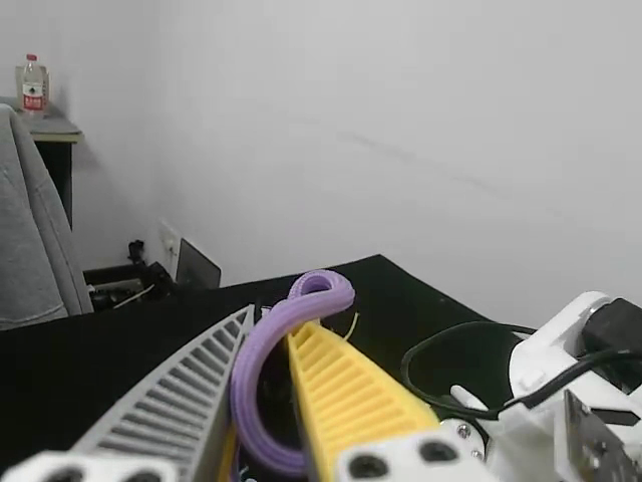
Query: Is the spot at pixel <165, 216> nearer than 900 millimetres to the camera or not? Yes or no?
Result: no
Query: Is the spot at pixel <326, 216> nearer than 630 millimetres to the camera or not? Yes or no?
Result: no
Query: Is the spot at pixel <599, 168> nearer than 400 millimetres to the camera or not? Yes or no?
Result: no
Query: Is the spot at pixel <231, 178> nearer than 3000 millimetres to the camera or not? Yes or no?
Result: yes
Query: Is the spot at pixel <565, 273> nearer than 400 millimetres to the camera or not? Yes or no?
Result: no
